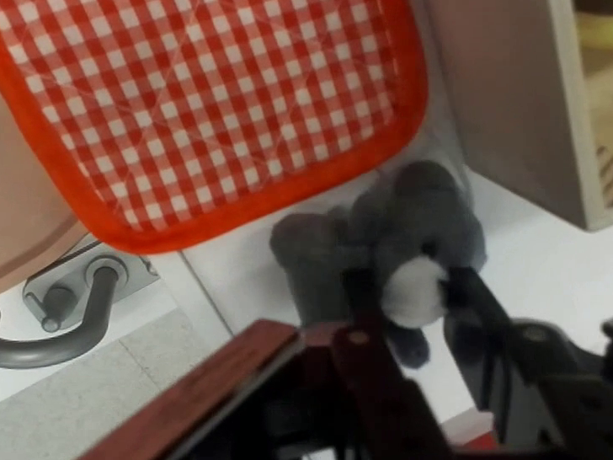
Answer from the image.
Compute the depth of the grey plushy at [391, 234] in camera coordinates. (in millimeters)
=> 166 mm.
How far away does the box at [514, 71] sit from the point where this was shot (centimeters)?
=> 14 cm.
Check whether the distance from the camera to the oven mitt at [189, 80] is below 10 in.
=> Yes.
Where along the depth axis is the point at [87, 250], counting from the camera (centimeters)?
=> 56 cm.
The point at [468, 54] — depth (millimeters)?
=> 160 mm.
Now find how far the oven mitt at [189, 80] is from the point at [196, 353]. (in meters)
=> 1.02 m.
